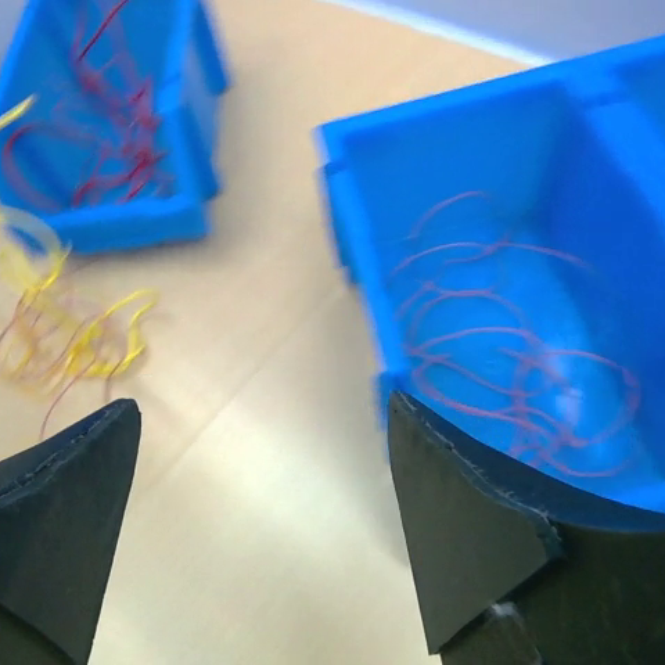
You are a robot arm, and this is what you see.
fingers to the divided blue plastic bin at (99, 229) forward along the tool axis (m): 0.25
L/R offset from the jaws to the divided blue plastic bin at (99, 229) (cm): 13 to the left
